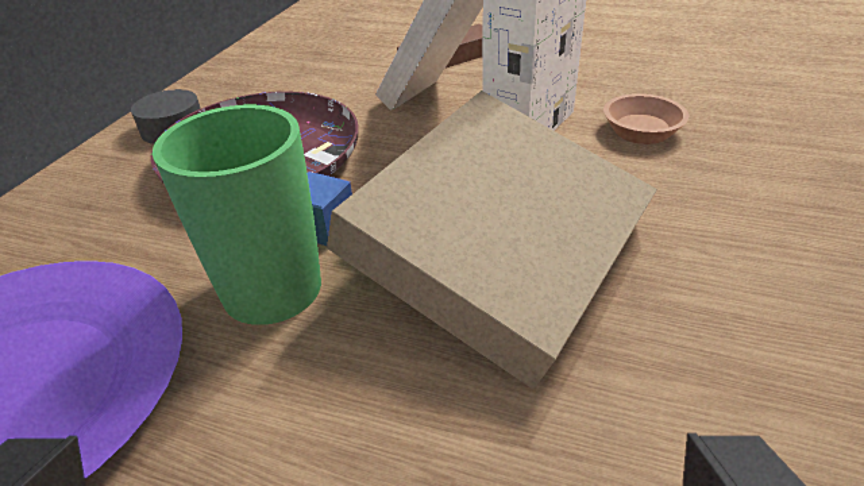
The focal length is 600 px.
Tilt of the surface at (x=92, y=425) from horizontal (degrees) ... 22
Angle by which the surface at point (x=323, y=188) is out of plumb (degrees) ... 90
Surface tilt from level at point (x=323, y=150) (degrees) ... 0
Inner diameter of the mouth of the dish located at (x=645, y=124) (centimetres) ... 5.8
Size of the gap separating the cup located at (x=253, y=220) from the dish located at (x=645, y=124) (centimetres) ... 26.2
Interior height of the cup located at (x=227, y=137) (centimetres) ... 10.4
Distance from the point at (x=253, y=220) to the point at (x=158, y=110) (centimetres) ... 28.5
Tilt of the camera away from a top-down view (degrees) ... 51
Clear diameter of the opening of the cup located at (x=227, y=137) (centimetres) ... 6.5
